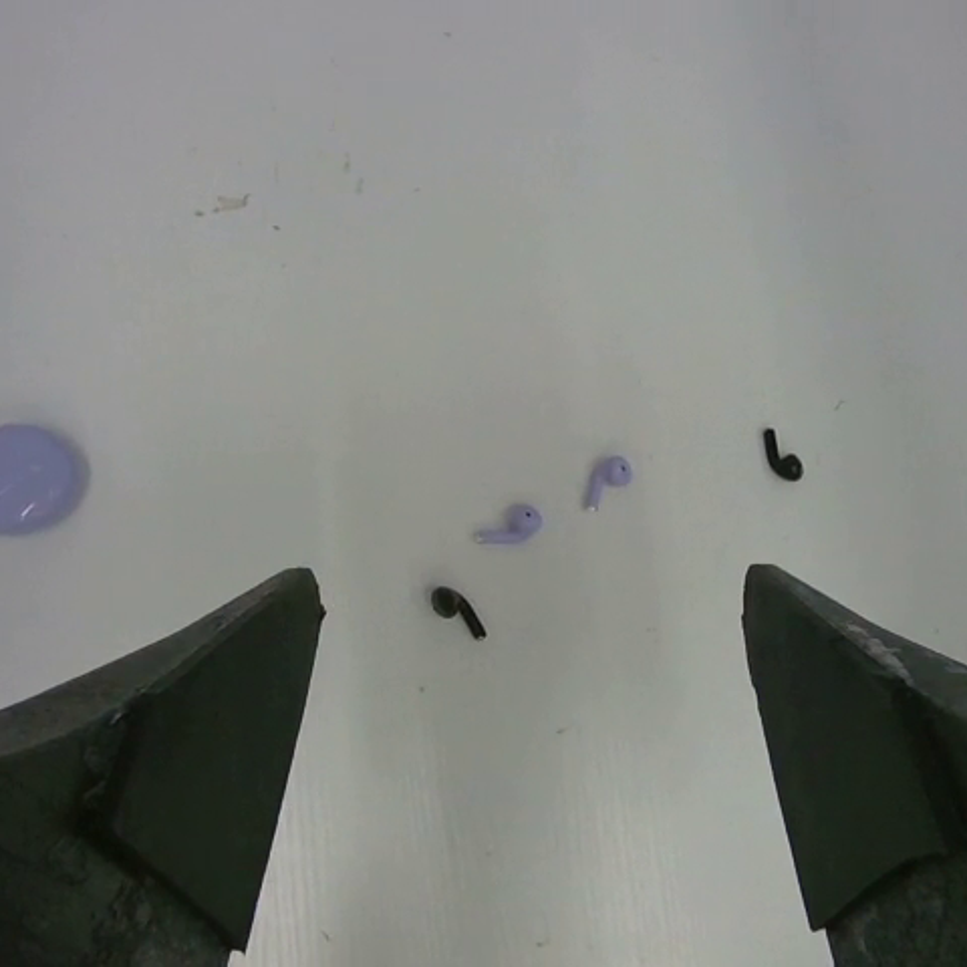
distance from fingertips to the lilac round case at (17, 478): 28.8 centimetres
